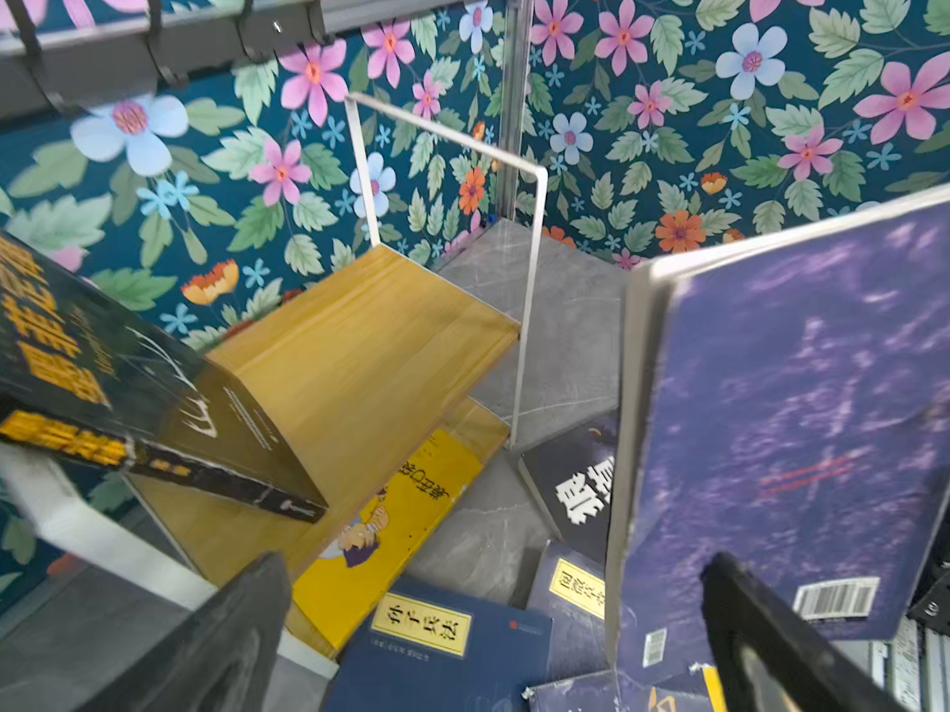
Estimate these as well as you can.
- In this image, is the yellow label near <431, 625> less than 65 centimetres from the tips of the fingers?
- Yes
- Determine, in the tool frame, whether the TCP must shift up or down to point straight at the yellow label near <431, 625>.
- Down
